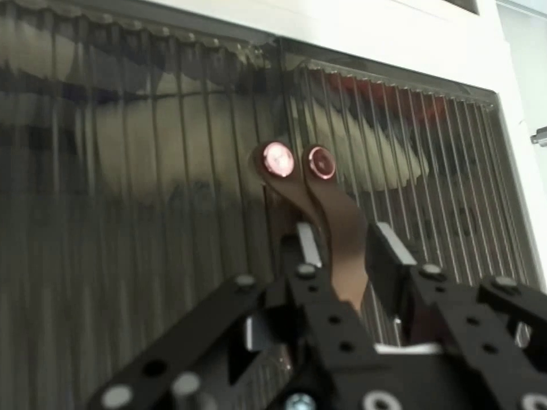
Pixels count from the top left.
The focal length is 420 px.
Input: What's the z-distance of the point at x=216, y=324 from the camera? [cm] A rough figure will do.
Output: 10cm
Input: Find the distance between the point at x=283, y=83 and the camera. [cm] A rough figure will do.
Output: 21cm
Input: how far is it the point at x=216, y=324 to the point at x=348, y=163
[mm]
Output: 143mm
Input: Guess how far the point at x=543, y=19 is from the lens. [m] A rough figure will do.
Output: 1.12m
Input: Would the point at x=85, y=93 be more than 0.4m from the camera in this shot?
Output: no
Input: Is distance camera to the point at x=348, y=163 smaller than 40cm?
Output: yes
